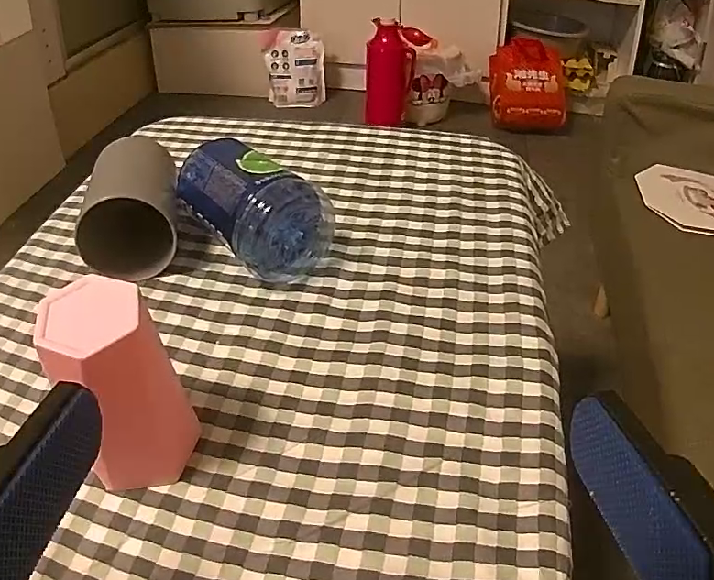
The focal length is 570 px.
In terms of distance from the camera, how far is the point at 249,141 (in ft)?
1.763

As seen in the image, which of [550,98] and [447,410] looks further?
[550,98]

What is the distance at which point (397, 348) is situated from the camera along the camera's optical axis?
33.6 centimetres

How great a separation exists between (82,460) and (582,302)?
114.9cm

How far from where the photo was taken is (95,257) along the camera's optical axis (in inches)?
14.62

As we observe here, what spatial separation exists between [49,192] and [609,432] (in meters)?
1.641

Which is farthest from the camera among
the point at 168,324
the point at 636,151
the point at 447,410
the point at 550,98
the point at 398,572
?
the point at 550,98

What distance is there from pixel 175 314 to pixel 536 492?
243mm

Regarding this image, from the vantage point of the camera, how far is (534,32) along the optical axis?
1722 mm

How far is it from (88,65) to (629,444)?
74.57 inches

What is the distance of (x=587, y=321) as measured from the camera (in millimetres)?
1080

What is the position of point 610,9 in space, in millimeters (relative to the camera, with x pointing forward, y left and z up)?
(1687, -919, 971)

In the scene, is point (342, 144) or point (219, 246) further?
point (342, 144)

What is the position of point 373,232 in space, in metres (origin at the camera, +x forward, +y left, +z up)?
(0.426, -0.013, 0.043)

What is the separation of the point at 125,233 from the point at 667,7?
2079 millimetres

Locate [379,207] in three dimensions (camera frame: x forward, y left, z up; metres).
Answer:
(0.450, -0.018, 0.066)

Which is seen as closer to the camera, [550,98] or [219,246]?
[219,246]

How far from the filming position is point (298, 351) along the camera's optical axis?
0.336 meters

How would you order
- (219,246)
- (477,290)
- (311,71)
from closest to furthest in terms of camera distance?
(477,290)
(219,246)
(311,71)

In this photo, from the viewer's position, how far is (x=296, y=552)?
239 mm

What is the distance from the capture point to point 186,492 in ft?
0.857

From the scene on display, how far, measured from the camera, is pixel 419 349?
13.20 inches

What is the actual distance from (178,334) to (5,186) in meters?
1.290
